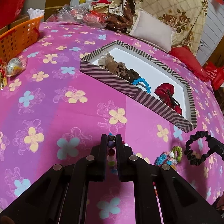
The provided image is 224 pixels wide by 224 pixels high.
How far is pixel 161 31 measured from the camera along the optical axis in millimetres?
675

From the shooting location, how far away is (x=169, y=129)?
0.733 feet

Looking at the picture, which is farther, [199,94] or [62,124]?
[199,94]

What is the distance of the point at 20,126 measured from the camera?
13.6 centimetres

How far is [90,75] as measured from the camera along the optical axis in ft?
0.796

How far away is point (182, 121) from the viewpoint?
0.212 metres

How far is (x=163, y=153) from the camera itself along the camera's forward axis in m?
0.176

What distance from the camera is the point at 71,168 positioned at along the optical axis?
0.235ft

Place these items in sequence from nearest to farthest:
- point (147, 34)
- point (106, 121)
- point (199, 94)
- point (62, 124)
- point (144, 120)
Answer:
point (62, 124) < point (106, 121) < point (144, 120) < point (199, 94) < point (147, 34)

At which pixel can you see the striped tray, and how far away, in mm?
[129,86], 215 mm

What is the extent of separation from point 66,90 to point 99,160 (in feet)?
0.568

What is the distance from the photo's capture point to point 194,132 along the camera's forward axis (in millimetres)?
248

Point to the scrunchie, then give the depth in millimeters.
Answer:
(196,148), 217 millimeters

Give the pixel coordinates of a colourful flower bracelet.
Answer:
(168,157)

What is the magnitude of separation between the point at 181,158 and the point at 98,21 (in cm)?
91.5

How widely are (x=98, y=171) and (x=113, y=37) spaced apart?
58.3 cm

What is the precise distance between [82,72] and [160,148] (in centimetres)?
24.7

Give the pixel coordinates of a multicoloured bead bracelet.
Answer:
(111, 152)

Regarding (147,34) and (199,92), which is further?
(147,34)

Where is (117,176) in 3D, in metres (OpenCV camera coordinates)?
(0.008, 0.099, 0.143)

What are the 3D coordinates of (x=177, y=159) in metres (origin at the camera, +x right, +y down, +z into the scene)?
(0.141, 0.102, 0.180)
